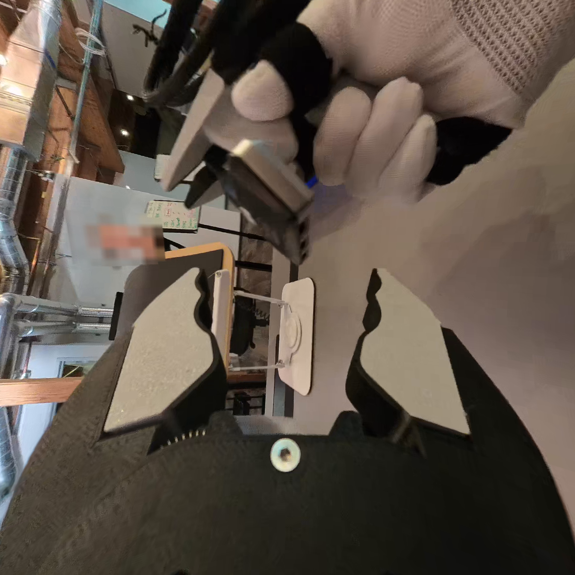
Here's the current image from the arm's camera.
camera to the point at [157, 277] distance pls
It's about 21.0in away.

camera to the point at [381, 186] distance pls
It's about 5.4in away.

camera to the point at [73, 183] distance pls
It's about 157.5in away.

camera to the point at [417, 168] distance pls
It's about 4.7in away.

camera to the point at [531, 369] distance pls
It's about 6.7in away.

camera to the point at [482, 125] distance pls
It's about 4.5in away.

